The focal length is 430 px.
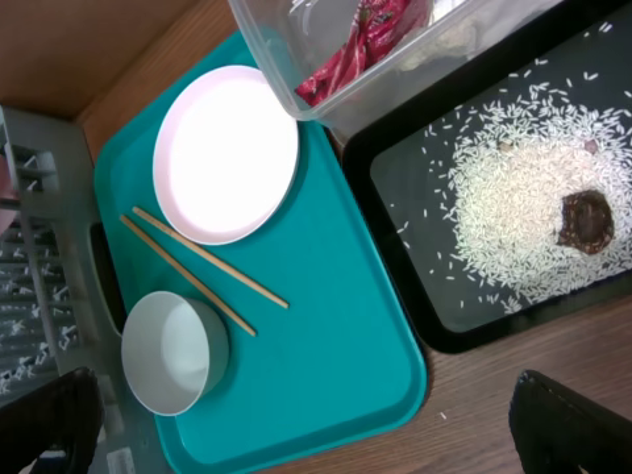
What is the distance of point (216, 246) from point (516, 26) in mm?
331

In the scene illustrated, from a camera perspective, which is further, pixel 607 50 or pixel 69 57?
pixel 69 57

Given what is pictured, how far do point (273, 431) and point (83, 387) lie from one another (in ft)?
1.167

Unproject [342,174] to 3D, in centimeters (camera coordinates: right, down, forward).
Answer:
(2.3, -5.5, 37.4)

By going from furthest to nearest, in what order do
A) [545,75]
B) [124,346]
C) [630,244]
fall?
[124,346]
[545,75]
[630,244]

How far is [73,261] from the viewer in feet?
1.543

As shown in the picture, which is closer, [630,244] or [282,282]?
[630,244]

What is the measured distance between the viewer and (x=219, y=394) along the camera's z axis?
0.438 metres

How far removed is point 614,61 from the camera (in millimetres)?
304

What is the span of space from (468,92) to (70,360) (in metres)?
0.441

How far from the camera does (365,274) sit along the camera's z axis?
1.238ft

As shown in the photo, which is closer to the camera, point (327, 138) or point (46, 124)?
point (327, 138)

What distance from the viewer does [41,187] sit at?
0.485 meters

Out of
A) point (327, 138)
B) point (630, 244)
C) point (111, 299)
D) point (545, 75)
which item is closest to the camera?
point (630, 244)

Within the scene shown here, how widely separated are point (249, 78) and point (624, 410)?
41.7cm

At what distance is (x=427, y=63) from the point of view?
30.1cm

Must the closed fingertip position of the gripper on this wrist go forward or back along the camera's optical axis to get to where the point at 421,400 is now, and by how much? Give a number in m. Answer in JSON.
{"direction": "forward", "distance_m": 0.243}

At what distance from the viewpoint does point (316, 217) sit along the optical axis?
40.3 centimetres

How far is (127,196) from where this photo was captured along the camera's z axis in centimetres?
52.2

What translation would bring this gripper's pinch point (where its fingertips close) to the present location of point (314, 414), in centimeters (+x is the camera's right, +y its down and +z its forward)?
(0.1, 12.7, 29.5)

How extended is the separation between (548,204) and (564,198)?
1.1 centimetres

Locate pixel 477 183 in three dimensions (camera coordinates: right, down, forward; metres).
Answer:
(0.127, -0.042, 0.340)

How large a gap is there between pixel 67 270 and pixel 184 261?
5.09 inches

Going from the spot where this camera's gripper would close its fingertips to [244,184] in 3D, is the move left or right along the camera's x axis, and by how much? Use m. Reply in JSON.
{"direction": "left", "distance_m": 0.071}

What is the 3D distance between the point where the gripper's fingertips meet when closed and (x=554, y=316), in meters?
0.273

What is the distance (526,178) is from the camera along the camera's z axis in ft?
1.063

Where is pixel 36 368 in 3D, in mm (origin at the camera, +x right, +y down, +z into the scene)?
(-353, 165, 525)
